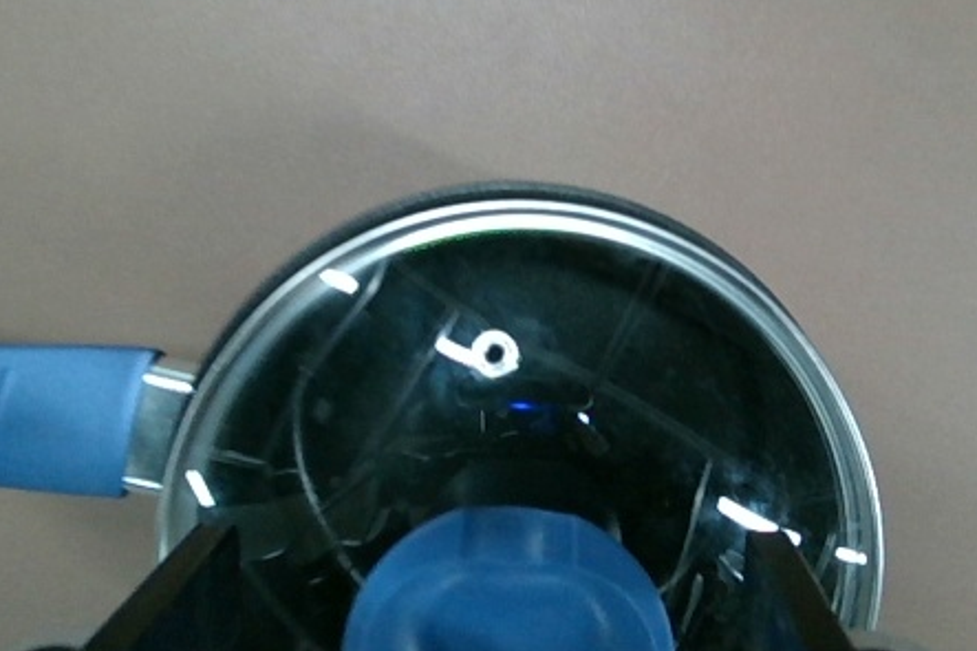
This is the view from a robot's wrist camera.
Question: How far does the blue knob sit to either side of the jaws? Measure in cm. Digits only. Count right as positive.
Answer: 0.4

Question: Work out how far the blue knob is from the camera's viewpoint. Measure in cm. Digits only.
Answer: 14.3

